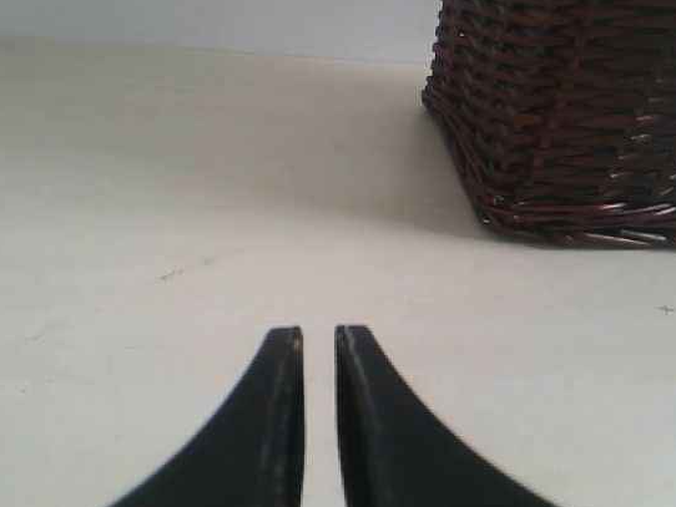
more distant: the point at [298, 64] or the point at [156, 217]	the point at [298, 64]
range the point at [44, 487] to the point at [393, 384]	22.7 cm
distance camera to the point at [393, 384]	9.4 cm
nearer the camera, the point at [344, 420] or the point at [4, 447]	the point at [344, 420]
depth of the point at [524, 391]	33.6 cm
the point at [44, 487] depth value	26.2 cm
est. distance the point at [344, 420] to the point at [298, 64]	58.1 cm
